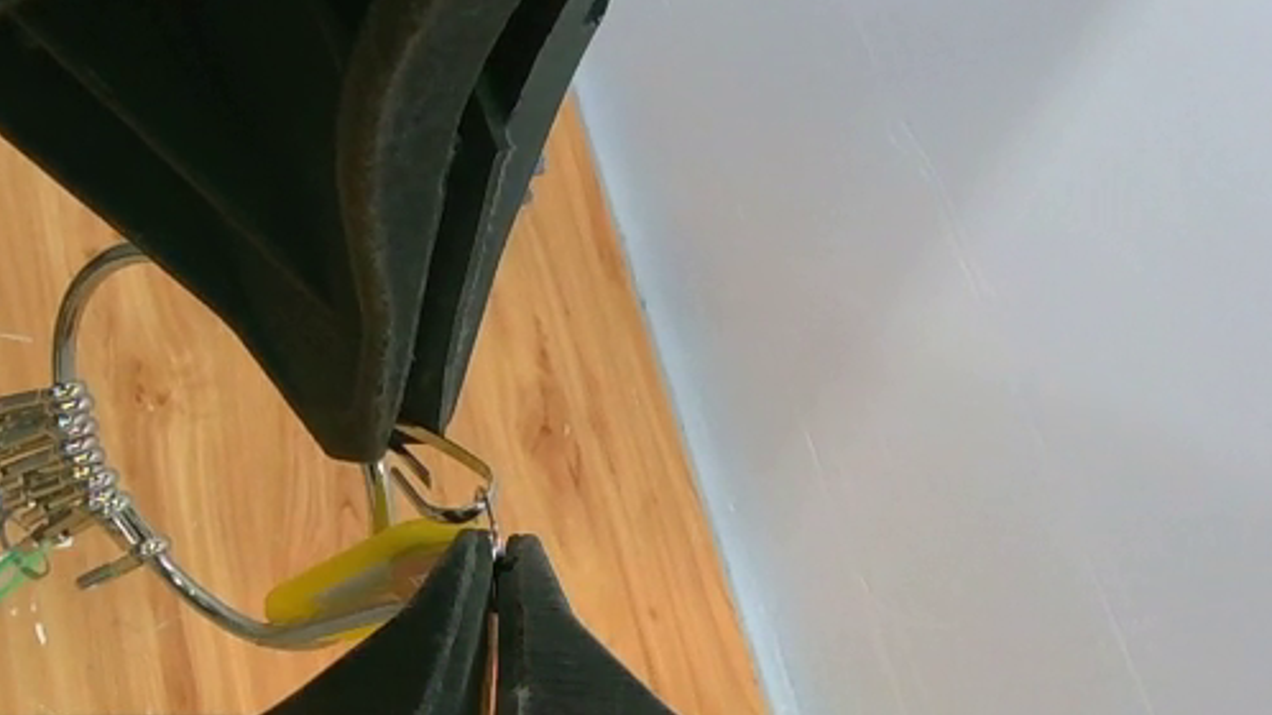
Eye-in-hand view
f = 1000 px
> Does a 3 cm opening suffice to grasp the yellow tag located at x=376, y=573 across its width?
yes
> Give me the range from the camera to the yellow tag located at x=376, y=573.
approximately 16.1 cm
